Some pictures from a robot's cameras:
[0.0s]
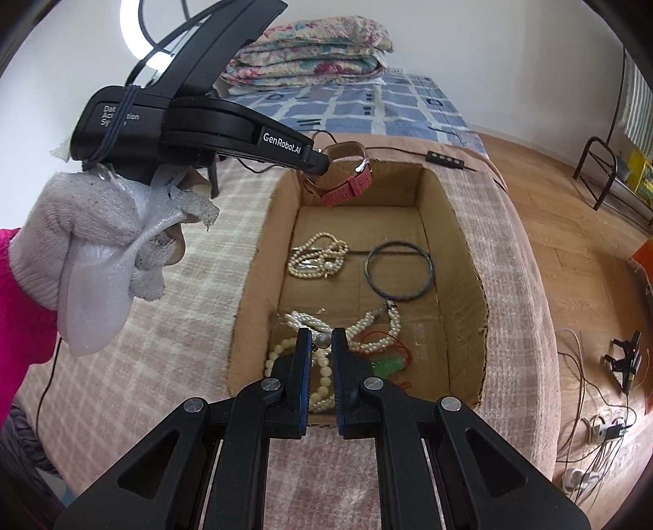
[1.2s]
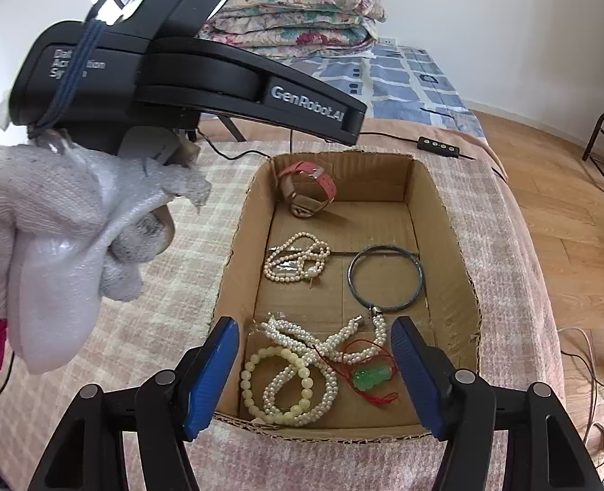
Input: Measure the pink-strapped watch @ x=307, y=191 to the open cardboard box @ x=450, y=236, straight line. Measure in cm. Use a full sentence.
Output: The Euclidean distance from the pink-strapped watch @ x=307, y=191 to the open cardboard box @ x=450, y=236 measures 16.9 centimetres.
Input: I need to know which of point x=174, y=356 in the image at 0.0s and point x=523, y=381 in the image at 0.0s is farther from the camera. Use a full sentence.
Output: Between point x=174, y=356 in the image at 0.0s and point x=523, y=381 in the image at 0.0s, the more distant from the lens is point x=174, y=356 in the image at 0.0s.
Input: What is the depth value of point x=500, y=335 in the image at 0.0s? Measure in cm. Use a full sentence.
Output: The depth of point x=500, y=335 in the image at 0.0s is 19.2 centimetres.
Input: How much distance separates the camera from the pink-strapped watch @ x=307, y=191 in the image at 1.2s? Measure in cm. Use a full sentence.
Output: The range from the camera to the pink-strapped watch @ x=307, y=191 in the image at 1.2s is 32.0 centimetres.
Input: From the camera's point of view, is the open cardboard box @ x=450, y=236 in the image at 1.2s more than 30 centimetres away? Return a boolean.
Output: False
